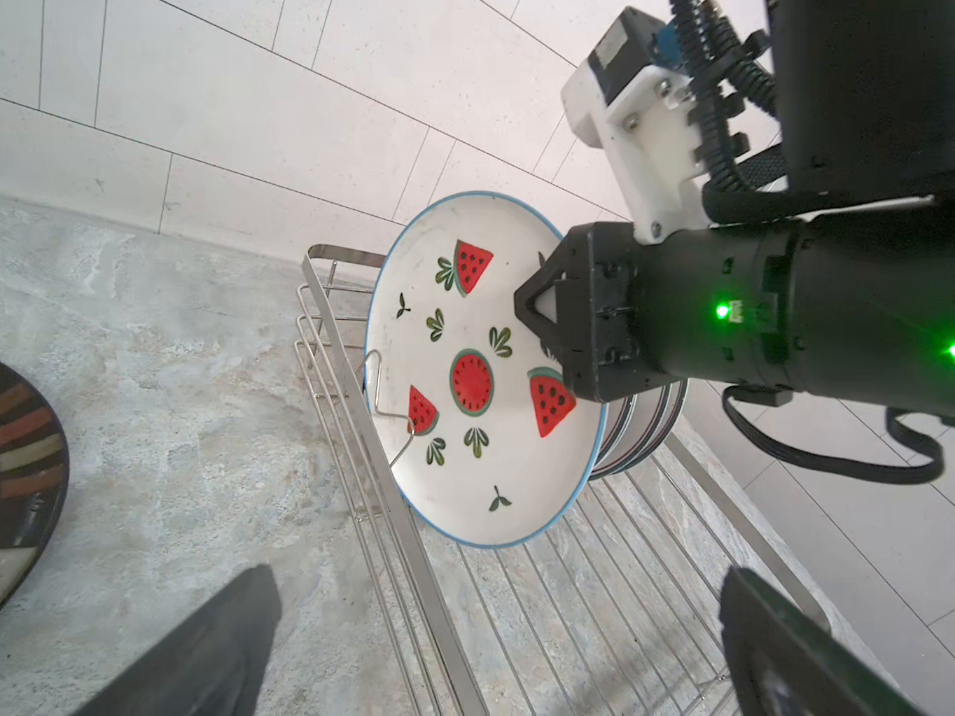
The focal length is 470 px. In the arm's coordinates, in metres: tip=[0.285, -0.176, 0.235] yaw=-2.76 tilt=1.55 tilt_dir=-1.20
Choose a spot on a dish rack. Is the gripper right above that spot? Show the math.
Dish rack: at (422, 573)
Spot straight below the gripper: below the image
Offset right in the image ≈ 0.025 m
Offset up in the image ≈ 0.088 m
Image right, in the arm's axes = (cos(yaw), sin(yaw)) = (cos(-2.76), sin(-2.76)) = (-0.928, -0.372)
Image up, in the arm's axes = (-sin(yaw), cos(yaw)) = (0.372, -0.928)
Move = offset right × image right + offset up × image up = 0.025 × (-0.928, -0.372) + 0.088 × (0.372, -0.928) = (0.010, -0.091) m
New position = tip + move = (0.285, -0.176) + (0.010, -0.091) = (0.295, -0.267) m
Length of the move = √(0.010² + (-0.091)²) = 0.092 m
Lined up (within 0.02 m)? 0.092 ≥ 0.02, so no
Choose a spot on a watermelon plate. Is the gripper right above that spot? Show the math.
Watermelon plate: at (466, 480)
Spot straight below the gripper: below the image
Offset right in the image ≈ 0.049 m
Offset up in the image ≈ 0.162 m
Image right, in the arm's axes = (cos(yaw), sin(yaw)) = (cos(-2.76), sin(-2.76)) = (-0.928, -0.372)
Image up, in the arm's axes = (-sin(yaw), cos(yaw)) = (0.372, -0.928)
Move = offset right × image right + offset up × image up = 0.049 × (-0.928, -0.372) + 0.162 × (0.372, -0.928) = (0.015, -0.169) m
New position = tip + move = (0.285, -0.176) + (0.015, -0.169) = (0.300, -0.345) m
Length of the move = √(0.015² + (-0.169)²) = 0.170 m
Lined up (within 0.02 m)? 0.170 ≥ 0.02, so no
